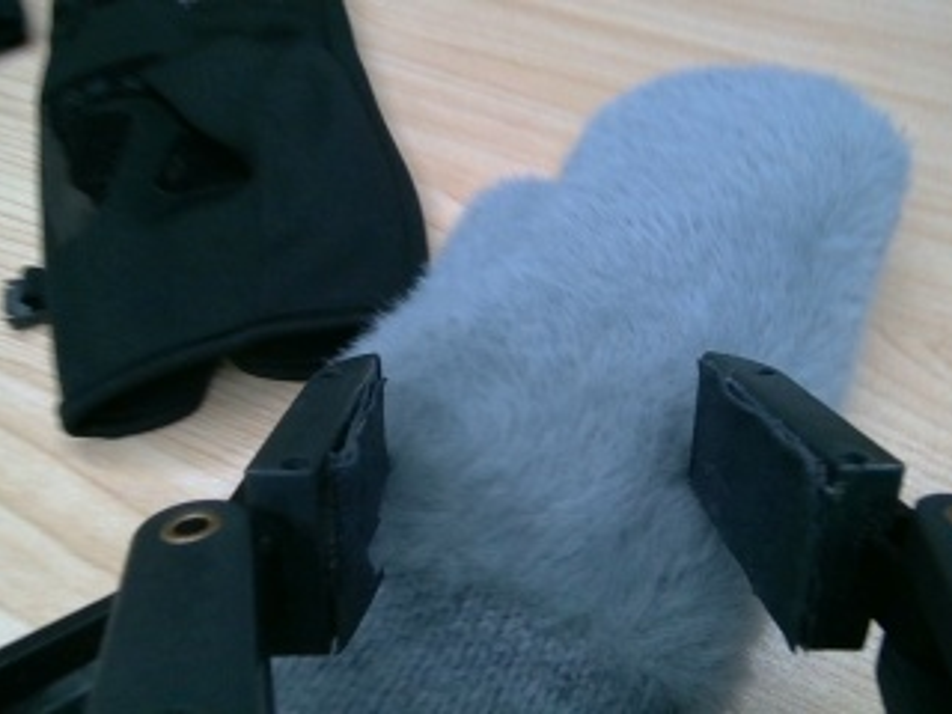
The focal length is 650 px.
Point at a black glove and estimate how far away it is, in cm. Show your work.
Location: (233, 221)
Edge pixels: (46, 218), (420, 218)
Span in pixels = 420 - 46 = 374 px
Actual span ≈ 9.4 cm
Distance from the camera = focal length * actual span / span in pixels = 650 * 9.4 / 374 = 16.3 cm
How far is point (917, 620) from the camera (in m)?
0.060
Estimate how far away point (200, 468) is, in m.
0.141
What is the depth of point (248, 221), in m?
0.151
